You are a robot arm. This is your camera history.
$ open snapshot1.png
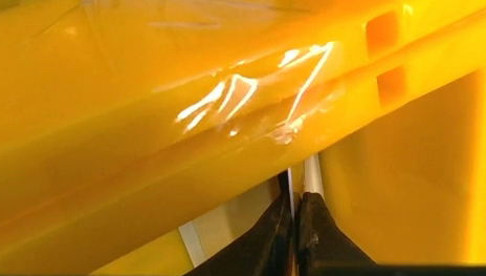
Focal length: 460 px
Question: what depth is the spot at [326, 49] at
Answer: 6.9 centimetres or so.

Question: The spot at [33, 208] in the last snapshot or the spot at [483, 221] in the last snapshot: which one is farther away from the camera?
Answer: It's the spot at [483, 221] in the last snapshot.

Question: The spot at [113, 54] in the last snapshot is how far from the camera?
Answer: The depth is 7.1 centimetres.

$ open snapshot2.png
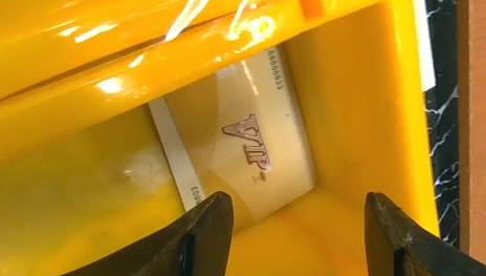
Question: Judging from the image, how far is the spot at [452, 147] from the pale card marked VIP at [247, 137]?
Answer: approx 14.5 centimetres

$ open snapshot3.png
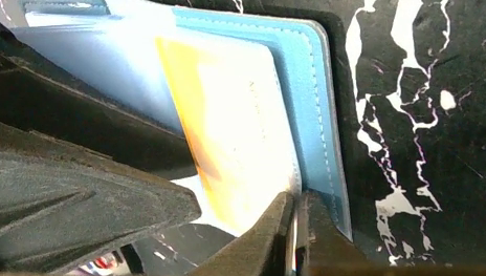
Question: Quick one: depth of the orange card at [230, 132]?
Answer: The orange card at [230, 132] sits about 15.7 centimetres away.

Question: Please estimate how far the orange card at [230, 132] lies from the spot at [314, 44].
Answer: Roughly 5.1 centimetres.

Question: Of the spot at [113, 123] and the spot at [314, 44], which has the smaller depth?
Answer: Should be the spot at [314, 44].

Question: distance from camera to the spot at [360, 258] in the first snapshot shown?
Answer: About 8.5 centimetres.

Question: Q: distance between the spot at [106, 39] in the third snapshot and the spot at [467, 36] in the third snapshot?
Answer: Roughly 13.7 centimetres.

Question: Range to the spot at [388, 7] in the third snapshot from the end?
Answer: The depth is 7.1 centimetres.

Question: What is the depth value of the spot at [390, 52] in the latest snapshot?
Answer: Looks like 10.4 centimetres.

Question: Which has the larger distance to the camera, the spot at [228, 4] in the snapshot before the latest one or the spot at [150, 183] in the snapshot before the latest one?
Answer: The spot at [150, 183] in the snapshot before the latest one is further away.

